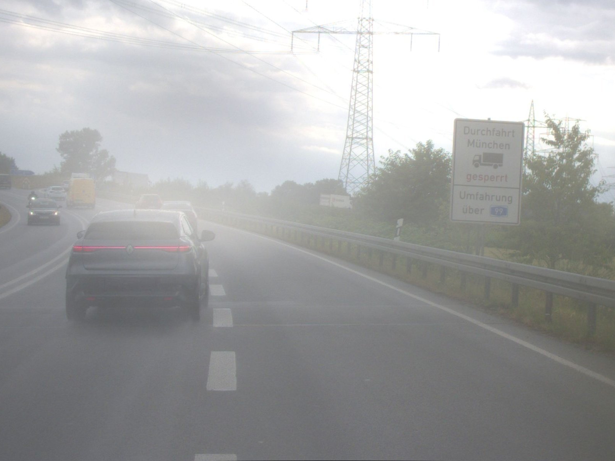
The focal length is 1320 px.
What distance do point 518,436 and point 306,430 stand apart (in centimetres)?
147

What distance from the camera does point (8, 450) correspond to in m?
8.41

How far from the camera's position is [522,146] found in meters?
29.4

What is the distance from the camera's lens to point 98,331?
16.1 m

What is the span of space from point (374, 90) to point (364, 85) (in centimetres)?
23

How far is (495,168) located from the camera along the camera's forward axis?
29.3 meters

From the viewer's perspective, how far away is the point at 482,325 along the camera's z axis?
57.7 ft

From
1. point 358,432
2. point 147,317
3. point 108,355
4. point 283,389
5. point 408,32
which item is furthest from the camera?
point 408,32

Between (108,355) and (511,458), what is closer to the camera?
(511,458)

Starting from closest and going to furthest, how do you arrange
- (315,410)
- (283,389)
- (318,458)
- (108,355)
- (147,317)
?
(318,458), (315,410), (283,389), (108,355), (147,317)

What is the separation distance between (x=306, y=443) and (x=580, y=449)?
1793 mm

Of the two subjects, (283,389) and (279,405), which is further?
(283,389)

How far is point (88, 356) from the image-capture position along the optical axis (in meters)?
13.6

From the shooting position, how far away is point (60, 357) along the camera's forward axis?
13794 millimetres

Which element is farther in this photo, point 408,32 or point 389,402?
point 408,32

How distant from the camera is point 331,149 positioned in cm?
2954

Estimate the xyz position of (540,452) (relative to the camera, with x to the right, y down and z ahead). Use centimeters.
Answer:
(149, 141, 839)

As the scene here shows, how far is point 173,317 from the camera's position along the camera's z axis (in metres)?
16.1

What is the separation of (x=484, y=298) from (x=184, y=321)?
820cm

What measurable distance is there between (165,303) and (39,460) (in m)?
8.02

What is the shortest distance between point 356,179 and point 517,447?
21215 millimetres

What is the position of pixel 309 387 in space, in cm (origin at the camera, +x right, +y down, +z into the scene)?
(2, 135, 1141)

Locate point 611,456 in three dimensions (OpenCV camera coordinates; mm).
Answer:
(1912, 1415, 8260)
